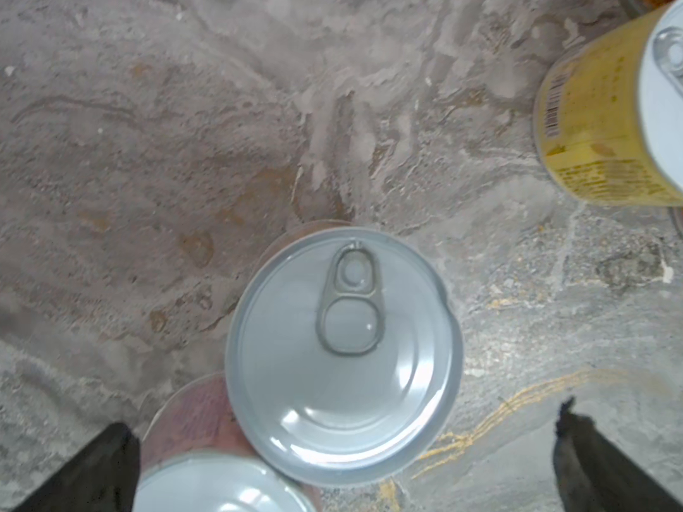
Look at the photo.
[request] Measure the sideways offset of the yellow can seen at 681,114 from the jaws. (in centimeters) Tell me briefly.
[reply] Best guess: 12.1 centimeters right.
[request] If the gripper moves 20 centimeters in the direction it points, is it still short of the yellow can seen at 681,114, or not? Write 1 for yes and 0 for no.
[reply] 0
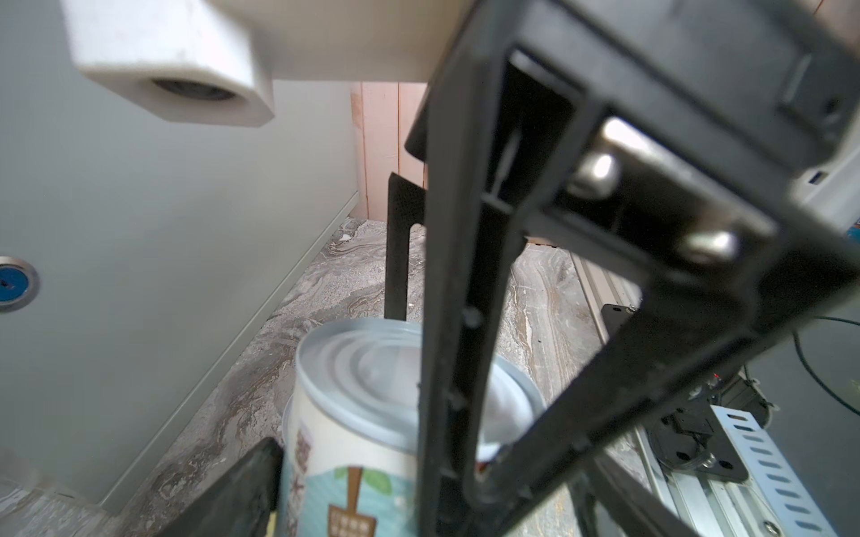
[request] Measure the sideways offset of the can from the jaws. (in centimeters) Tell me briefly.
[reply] Best guess: 1.4 centimeters left.
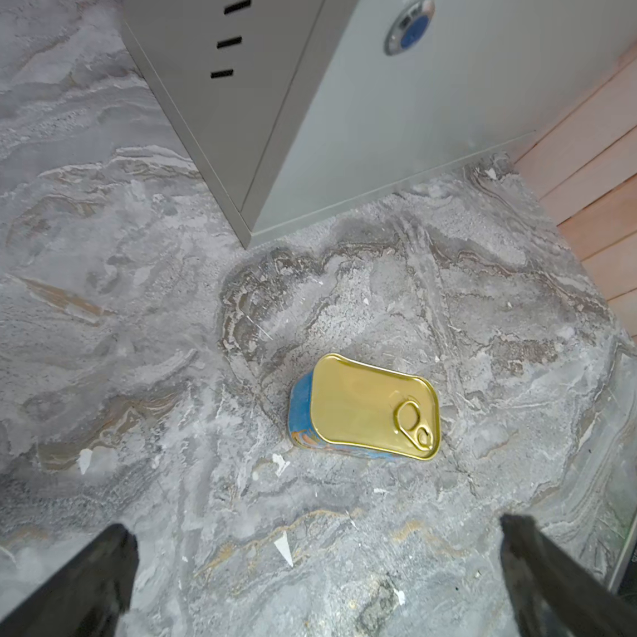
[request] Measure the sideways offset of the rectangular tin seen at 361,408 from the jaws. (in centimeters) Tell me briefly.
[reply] Best guess: 3.3 centimeters right.
